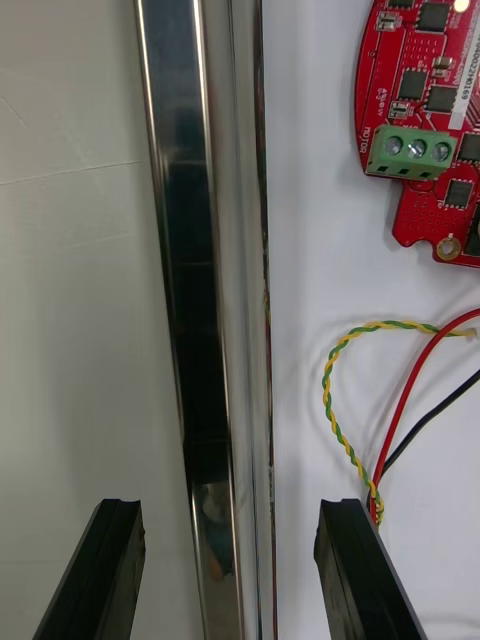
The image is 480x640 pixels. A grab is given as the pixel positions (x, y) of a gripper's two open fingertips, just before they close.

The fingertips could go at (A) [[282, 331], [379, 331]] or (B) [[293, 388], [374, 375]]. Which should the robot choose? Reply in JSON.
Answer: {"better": "B", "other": "slips"}

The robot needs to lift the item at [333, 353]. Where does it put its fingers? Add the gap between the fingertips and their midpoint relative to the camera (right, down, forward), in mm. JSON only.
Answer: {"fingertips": [[280, 385], [372, 385]], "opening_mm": 28, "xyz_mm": [28, 20, 118]}

